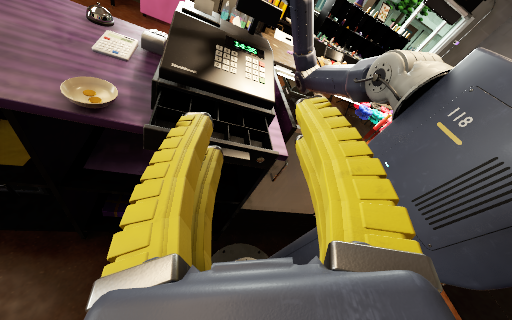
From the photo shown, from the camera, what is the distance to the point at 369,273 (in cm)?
4.9

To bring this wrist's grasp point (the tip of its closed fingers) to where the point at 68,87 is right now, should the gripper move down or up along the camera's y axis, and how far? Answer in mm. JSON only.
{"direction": "up", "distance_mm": 160}

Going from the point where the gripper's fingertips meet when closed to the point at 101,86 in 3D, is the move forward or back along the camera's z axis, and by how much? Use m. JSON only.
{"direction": "forward", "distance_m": 0.385}

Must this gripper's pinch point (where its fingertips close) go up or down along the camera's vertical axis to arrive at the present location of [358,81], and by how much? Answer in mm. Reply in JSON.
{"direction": "up", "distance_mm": 174}

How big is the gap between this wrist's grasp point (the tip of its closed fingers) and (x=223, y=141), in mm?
338

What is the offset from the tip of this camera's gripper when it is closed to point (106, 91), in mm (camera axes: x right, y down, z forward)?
(-409, -169, 387)

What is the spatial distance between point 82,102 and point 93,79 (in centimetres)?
10.6

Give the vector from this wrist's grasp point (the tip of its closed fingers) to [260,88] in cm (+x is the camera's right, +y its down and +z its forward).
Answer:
(1.4, -20.4, 46.2)

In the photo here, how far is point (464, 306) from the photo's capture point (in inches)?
67.42

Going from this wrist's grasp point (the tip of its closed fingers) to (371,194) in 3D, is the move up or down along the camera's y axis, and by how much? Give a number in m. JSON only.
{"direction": "down", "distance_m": 0.031}

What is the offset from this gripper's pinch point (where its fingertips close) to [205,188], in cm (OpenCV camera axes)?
(-3.2, 3.7, -2.2)

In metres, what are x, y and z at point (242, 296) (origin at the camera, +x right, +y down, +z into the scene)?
(-0.003, 0.033, 0.048)

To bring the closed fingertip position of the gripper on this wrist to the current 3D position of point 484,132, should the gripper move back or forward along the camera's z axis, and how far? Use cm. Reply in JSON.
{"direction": "forward", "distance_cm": 12.3}

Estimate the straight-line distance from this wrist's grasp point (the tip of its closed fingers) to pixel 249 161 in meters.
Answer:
0.347

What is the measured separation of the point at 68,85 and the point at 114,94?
0.304ft

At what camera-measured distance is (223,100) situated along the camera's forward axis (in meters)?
0.562

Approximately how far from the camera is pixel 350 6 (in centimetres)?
335.0

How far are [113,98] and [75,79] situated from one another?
104mm

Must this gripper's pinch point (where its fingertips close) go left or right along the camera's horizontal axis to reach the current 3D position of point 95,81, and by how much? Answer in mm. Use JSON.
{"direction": "left", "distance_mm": 430}

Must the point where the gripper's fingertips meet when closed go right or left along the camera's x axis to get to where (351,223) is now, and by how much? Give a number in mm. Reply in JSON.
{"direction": "right", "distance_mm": 30}
